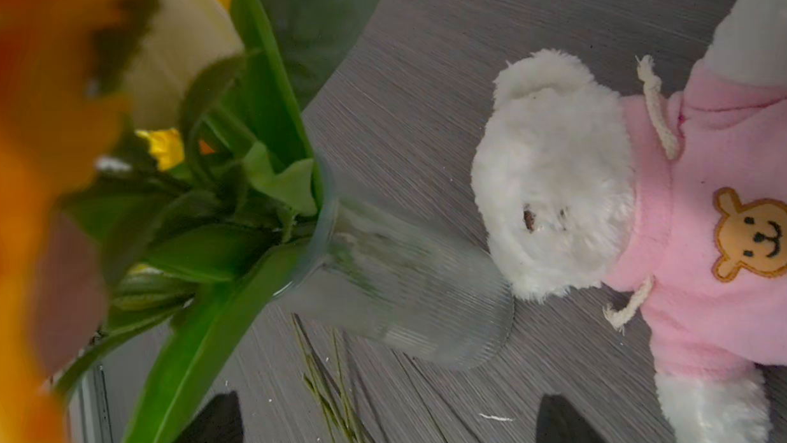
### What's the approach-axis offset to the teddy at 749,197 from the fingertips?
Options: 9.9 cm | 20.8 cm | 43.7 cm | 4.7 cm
9.9 cm

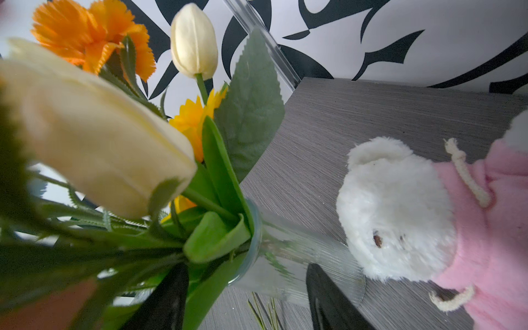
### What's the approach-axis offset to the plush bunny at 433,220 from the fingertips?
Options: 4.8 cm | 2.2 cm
4.8 cm

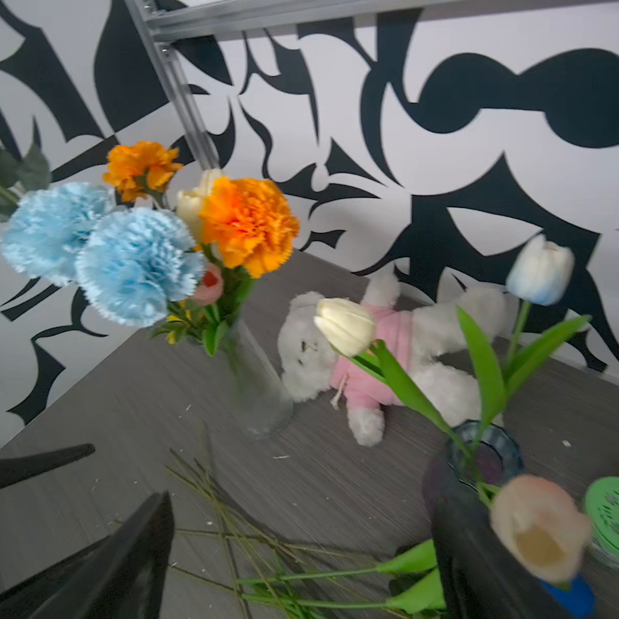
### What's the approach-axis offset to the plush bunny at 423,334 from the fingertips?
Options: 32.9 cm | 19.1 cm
32.9 cm

